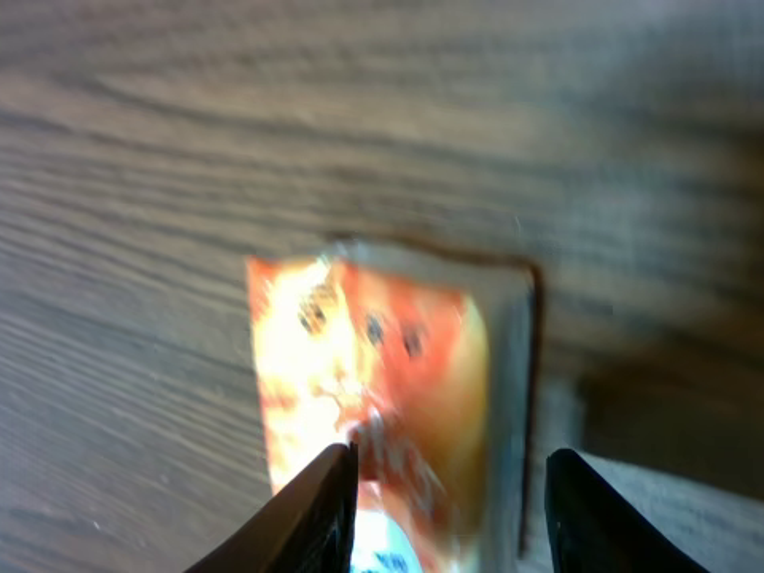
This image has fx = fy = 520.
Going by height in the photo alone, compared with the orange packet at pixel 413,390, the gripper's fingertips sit lower.
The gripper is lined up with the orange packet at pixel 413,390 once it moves 0.3 inches left and 0.4 inches up.
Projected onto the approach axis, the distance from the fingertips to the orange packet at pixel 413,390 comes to 0.5 inches.
